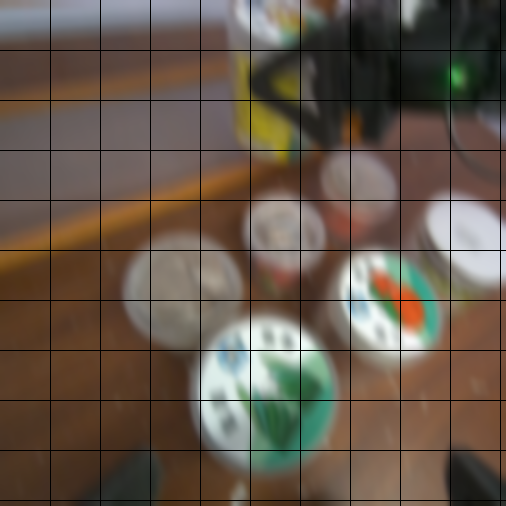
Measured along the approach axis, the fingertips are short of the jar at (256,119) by 9.0 in.
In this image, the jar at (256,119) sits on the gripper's left.
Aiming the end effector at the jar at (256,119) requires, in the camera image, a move up.
